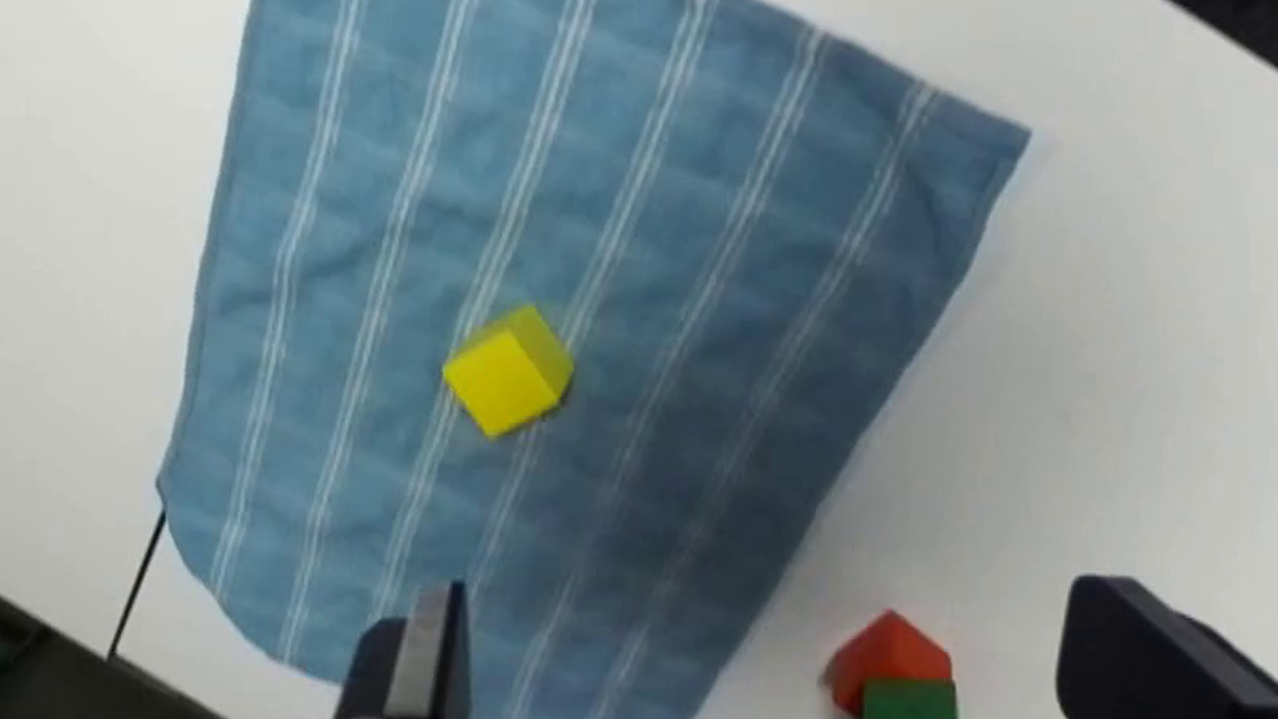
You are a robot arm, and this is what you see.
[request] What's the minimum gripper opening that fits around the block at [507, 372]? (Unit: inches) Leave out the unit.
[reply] 2.6
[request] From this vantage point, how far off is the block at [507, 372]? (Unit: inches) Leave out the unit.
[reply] 23.6
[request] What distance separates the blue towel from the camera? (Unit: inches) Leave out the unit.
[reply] 22.6
